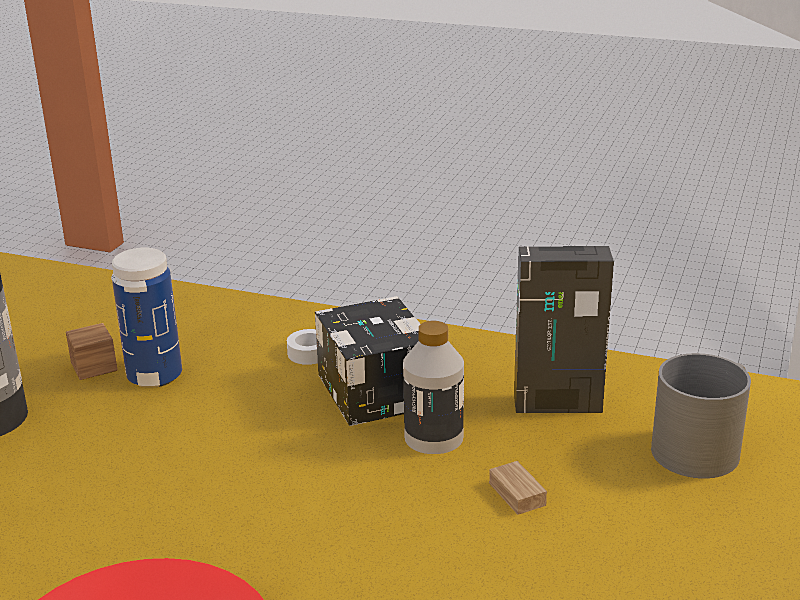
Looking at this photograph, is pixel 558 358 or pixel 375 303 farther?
pixel 375 303

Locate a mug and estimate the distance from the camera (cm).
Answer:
[700,422], 110.2 cm

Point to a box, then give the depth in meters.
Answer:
(365, 357), 1.192 meters

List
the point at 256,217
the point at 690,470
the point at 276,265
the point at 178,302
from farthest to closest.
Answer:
1. the point at 256,217
2. the point at 276,265
3. the point at 178,302
4. the point at 690,470

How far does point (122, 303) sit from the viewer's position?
1.25 m

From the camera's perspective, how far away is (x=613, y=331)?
291.9 centimetres

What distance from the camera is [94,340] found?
1.31 m

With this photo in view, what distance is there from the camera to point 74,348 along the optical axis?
1298 millimetres

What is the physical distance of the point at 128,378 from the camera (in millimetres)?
1304

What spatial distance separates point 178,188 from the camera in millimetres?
3848

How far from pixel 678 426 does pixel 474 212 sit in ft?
8.32

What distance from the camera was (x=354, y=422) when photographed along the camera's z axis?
1.22m

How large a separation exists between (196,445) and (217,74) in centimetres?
405.4

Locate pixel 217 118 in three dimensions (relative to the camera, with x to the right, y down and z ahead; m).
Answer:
(-0.718, -0.714, 4.498)

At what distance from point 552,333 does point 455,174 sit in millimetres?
2761

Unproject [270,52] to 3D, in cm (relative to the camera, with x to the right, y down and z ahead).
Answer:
(-60.6, -115.7, 534.6)

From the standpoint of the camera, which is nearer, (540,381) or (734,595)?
(734,595)

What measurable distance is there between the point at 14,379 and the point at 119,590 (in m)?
0.33

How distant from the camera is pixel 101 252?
340.4 centimetres
